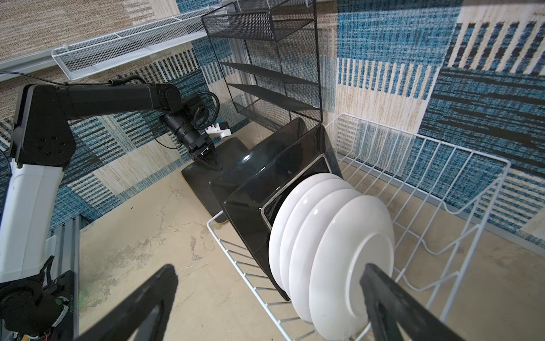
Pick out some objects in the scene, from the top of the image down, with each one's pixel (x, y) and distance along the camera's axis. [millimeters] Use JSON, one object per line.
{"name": "white wire dish rack", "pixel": [78, 60], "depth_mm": 473}
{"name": "white wire dish rack", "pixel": [439, 197], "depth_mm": 444}
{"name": "white plate", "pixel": [305, 205], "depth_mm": 271}
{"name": "white plate", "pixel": [283, 213], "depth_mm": 275}
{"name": "white plate", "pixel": [361, 233], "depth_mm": 252}
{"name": "white plate", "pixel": [310, 234], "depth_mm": 247}

